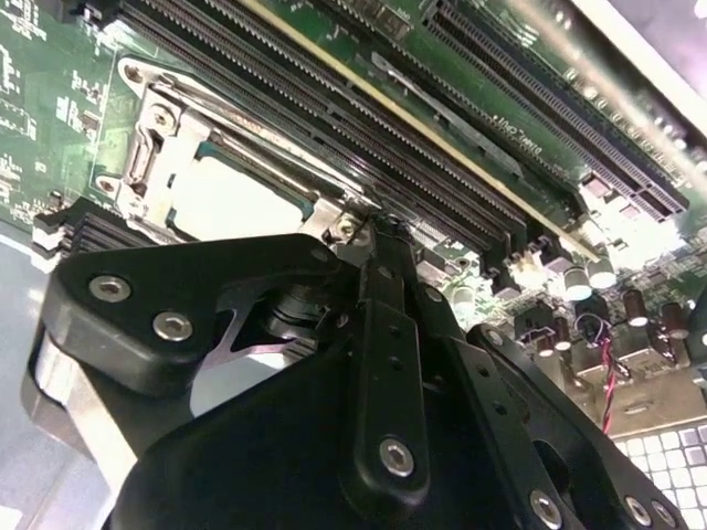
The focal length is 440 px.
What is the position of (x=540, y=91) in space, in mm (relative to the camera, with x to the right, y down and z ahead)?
(44, -40, 102)

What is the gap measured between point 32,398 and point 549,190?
0.133m

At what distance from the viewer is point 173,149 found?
0.462 feet

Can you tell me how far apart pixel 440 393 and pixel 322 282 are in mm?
40

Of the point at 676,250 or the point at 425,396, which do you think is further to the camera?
the point at 676,250

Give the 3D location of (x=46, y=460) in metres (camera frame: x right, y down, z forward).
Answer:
(-0.119, 0.077, 0.169)

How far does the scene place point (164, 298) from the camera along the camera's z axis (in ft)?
0.244

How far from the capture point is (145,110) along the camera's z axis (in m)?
0.134

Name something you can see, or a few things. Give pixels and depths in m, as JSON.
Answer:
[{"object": "cpu", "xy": [227, 201], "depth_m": 0.153}, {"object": "cover", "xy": [149, 166], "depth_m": 0.150}]

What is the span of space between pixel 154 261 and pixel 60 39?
94 millimetres

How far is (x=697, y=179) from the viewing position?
4.78 inches

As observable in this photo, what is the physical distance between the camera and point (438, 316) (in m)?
0.113

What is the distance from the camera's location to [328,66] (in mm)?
116

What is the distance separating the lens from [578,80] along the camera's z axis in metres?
0.108

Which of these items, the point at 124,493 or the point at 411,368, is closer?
the point at 124,493

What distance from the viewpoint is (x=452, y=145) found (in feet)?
0.405

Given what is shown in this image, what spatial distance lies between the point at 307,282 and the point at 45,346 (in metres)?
0.055

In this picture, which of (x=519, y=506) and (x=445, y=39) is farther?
(x=445, y=39)
